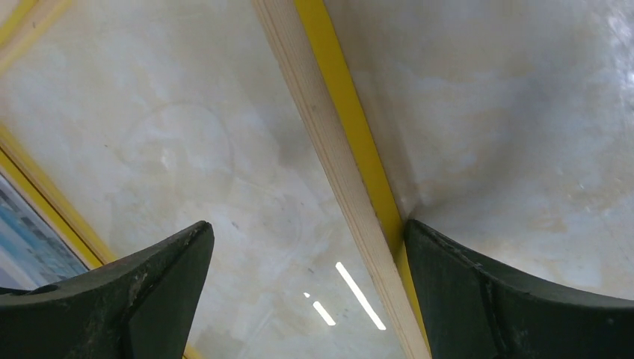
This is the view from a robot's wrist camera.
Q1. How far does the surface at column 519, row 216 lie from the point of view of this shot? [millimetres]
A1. 125 millimetres.

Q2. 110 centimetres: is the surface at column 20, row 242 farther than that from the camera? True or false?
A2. False.

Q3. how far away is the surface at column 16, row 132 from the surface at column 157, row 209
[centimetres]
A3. 15.3 centimetres.

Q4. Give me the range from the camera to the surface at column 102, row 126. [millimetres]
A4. 212 millimetres.

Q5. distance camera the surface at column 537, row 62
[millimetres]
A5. 96 millimetres.

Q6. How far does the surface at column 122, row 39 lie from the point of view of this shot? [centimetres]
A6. 16.2 centimetres.

